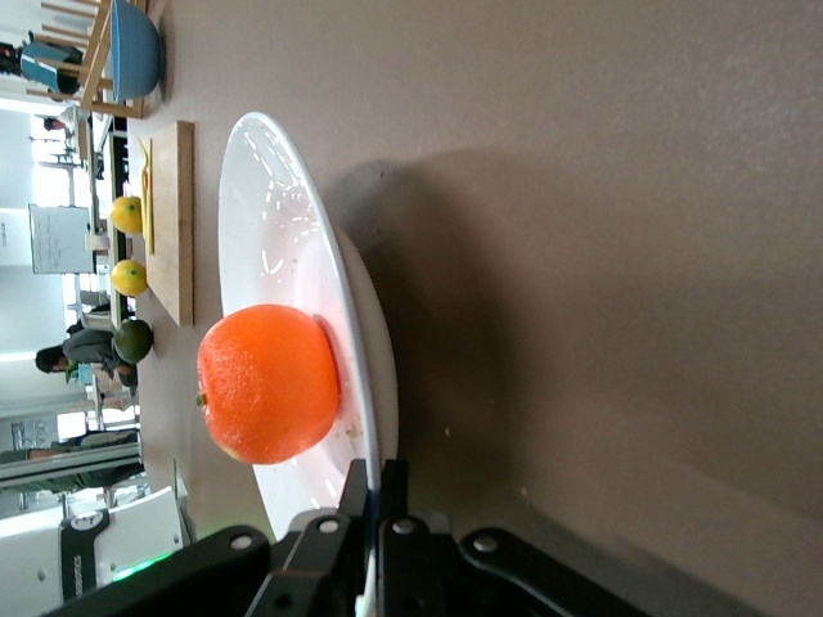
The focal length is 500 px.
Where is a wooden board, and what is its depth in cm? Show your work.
Pixel: (170, 275)
Opposite edges: (169, 126), (169, 314)
Size in pixels = 314 - 126 = 188 px
Physical size: about 23.4 cm
Distance from the camera = focal length * physical size / size in pixels = 500 * 23.4 / 188 = 62.2 cm
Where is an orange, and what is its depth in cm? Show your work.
Pixel: (266, 369)
Opposite edges: (250, 308), (286, 459)
Size in pixels = sqrt((286 - 250)^2 + (459 - 308)^2) = 155 px
Physical size: about 6.4 cm
Distance from the camera = focal length * physical size / size in pixels = 500 * 6.4 / 155 = 20.6 cm
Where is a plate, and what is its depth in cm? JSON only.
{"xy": [284, 256], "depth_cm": 25.5}
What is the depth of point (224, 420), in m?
0.19
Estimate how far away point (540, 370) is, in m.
0.15
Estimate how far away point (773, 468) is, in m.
0.10
